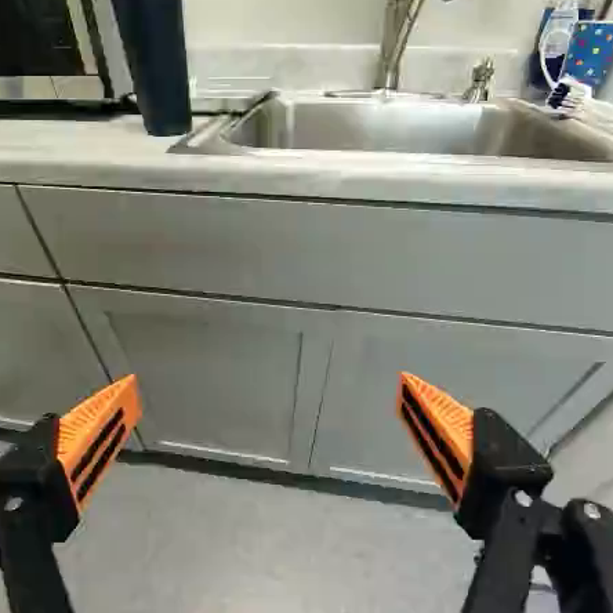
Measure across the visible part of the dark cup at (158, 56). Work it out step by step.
Physical size ~ 7.8 cm
Edges: (126, 60), (185, 53)
Apparent size = sqrt((185 - 126)**2 + (60 - 53)**2) = 59 px
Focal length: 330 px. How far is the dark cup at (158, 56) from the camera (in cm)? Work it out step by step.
Distance = focal length * physical size / apparent size = 330 * 7.8 / 59 = 43.6 cm
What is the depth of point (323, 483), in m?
0.861
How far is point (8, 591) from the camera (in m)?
0.081
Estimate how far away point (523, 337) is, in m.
0.434
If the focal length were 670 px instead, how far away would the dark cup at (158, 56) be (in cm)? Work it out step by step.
Distance = focal length * physical size / apparent size = 670 * 7.8 / 59 = 88.6 cm
